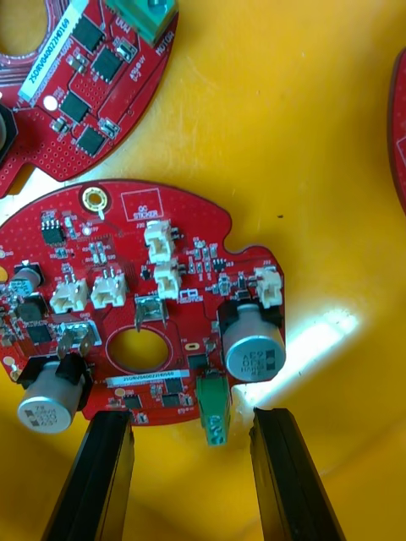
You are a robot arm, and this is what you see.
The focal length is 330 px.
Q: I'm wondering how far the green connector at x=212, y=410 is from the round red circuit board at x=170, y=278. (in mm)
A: Best guess: 46 millimetres.
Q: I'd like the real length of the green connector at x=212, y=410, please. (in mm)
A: It measures roughly 23 millimetres.
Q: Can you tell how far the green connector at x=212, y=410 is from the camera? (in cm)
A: Roughly 10.2 centimetres from the viewpoint.
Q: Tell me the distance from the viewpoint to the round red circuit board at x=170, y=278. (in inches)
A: The round red circuit board at x=170, y=278 sits about 3.3 inches away.
